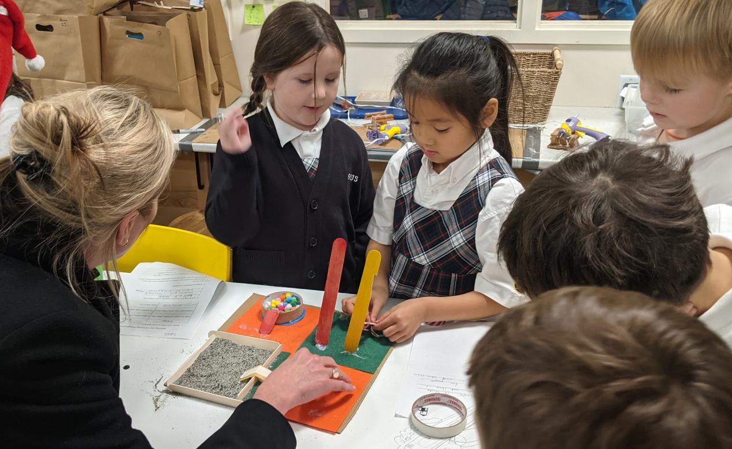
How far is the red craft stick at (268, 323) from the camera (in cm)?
116.9
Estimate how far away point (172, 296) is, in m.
1.286
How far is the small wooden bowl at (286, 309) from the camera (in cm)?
119.6
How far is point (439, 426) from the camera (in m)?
0.926
